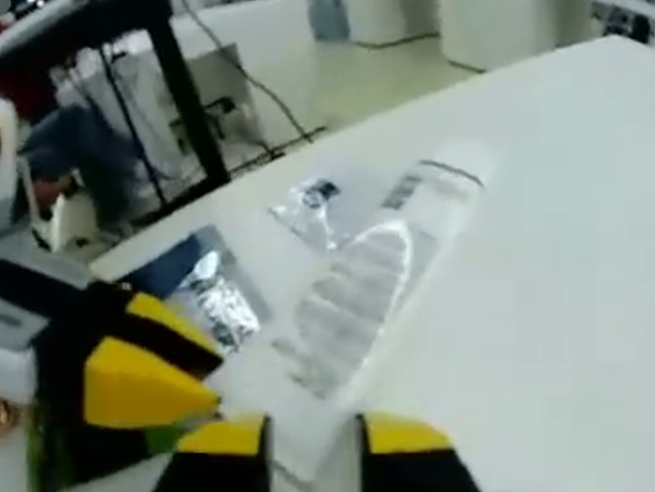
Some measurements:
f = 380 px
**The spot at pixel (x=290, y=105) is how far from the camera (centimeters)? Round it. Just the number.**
178

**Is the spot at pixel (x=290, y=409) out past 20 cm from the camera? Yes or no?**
No.

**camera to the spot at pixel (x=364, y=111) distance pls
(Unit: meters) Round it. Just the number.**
2.01

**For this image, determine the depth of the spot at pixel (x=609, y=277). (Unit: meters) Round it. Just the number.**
0.15

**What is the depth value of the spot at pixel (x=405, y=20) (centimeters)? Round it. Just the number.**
294

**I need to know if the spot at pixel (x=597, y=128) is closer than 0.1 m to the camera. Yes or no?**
No.

